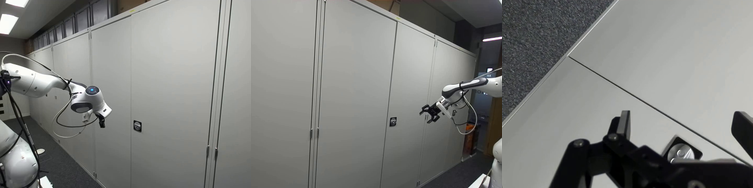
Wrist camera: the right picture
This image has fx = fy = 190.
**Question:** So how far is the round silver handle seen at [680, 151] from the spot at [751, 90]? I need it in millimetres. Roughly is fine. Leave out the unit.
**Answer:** 256

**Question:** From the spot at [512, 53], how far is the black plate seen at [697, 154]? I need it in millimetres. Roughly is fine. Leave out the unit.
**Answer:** 1057

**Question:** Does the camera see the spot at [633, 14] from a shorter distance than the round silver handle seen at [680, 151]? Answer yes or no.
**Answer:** No.

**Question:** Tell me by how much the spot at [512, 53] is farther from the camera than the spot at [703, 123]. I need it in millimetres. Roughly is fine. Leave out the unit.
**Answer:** 551

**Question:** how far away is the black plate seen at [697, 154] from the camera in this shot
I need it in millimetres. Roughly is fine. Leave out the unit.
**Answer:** 466

